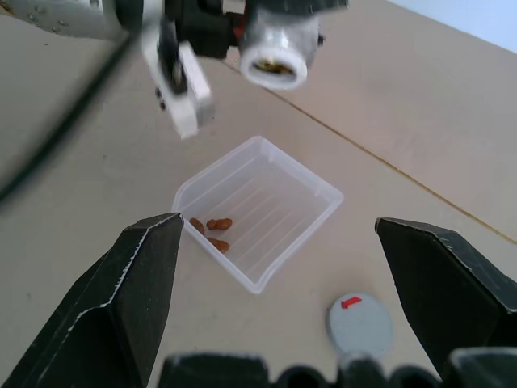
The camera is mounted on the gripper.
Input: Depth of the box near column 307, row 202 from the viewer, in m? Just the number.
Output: 0.307
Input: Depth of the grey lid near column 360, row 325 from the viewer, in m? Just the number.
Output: 0.236
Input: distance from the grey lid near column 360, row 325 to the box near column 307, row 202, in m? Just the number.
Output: 0.118
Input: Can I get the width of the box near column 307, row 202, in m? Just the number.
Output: 0.105
